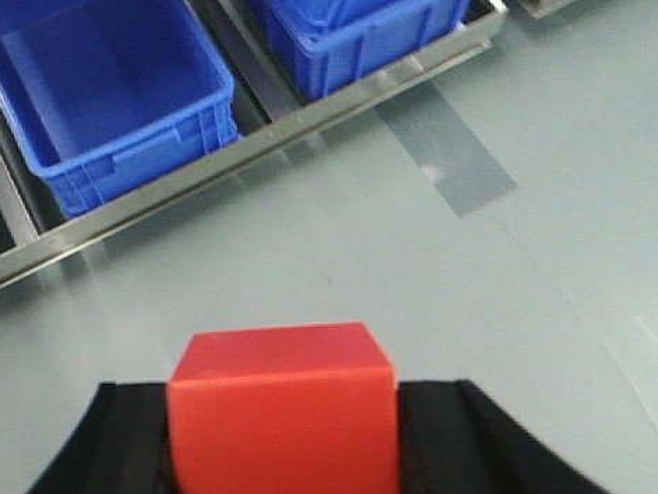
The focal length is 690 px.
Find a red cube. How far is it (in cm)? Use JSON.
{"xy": [285, 412], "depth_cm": 10.9}
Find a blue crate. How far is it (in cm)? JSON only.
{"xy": [113, 84], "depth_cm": 127.8}
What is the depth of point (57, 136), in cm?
119.2
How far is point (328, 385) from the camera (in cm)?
10.9
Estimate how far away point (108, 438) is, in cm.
10.5
